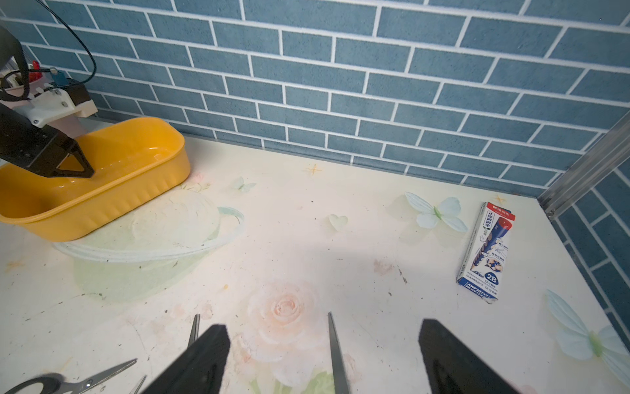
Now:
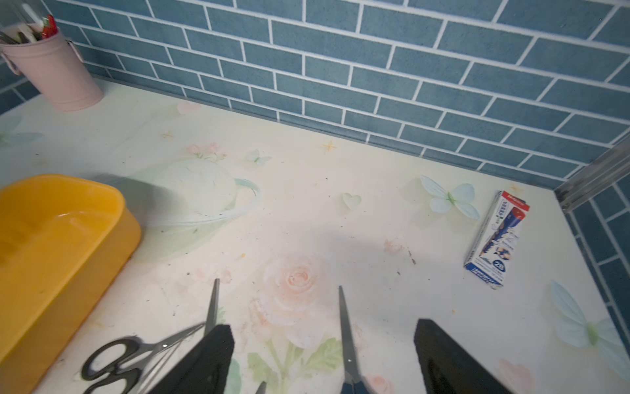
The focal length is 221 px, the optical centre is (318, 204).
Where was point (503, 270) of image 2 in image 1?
[496, 282]
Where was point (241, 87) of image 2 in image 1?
[226, 119]
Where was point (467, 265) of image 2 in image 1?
[459, 280]
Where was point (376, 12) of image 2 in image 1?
[348, 44]
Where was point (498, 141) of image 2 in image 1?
[477, 155]
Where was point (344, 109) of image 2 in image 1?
[326, 133]
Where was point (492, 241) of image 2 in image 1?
[482, 253]
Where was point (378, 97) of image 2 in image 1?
[358, 119]
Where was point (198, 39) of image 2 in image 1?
[181, 76]
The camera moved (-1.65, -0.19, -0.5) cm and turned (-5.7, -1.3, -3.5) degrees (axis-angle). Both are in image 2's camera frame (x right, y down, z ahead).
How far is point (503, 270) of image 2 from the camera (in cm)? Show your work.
Match in image 1: (496, 282)
Lens distortion: small
Without the rotation = (496, 282) rotated by (5.7, 1.3, 3.5) degrees = (494, 270)
Disparity in x = 494 - 503 = -9 px, too small to triangulate
Depth by eye ≈ 32.9 cm
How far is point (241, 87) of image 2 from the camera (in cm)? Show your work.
Match in image 1: (226, 119)
Lens distortion: small, but non-square pixels can throw off triangulation
Depth by eye ≈ 51.2 cm
